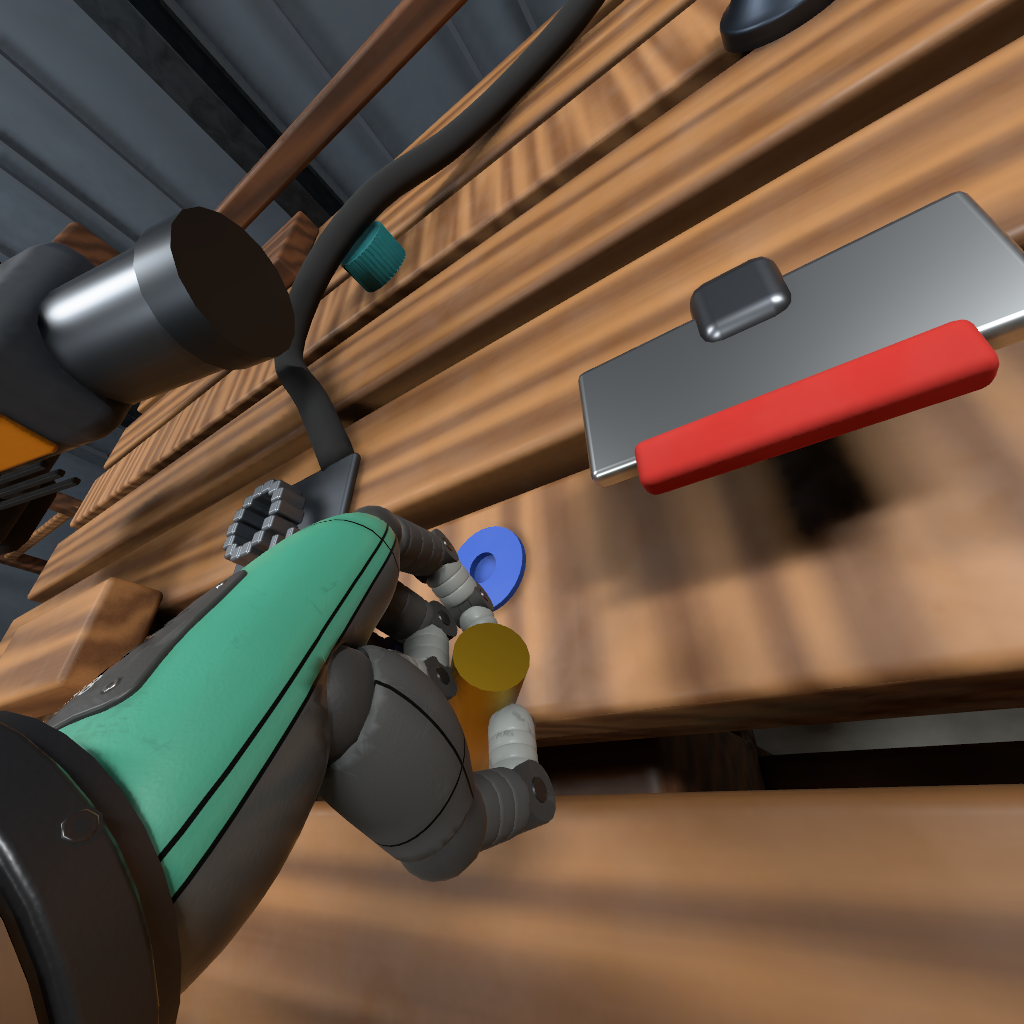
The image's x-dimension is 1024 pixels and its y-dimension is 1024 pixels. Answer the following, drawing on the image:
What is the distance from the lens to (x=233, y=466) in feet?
2.105

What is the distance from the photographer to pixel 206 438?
33.42 inches

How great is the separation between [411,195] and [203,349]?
1.676 feet

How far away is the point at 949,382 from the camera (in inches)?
5.11

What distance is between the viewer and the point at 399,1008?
204mm

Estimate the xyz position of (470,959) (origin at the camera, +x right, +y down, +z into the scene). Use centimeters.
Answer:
(-1.7, 18.5, 19.7)

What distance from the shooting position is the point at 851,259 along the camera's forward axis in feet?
0.535

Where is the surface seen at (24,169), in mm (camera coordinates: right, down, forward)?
(-1706, -1198, 1667)

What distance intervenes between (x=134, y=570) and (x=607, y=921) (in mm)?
767

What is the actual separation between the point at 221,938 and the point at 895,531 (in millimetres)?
224

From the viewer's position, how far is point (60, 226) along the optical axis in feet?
5.995

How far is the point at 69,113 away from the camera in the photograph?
149.8 cm

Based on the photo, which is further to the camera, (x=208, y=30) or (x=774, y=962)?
(x=208, y=30)

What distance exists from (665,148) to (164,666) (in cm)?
48.9

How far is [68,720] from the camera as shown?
0.071 metres

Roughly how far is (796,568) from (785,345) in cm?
8.9

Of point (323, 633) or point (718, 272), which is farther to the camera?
point (718, 272)

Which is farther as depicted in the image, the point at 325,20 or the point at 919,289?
the point at 325,20

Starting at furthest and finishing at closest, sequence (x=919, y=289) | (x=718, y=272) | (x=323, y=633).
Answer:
(x=718, y=272), (x=919, y=289), (x=323, y=633)

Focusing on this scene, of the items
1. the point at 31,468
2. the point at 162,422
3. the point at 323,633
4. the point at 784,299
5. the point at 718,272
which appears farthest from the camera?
the point at 162,422

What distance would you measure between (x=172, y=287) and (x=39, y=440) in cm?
23.0

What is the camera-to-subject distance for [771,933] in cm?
15.1

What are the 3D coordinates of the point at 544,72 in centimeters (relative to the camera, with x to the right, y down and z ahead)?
(4.4, -59.4, 64.4)
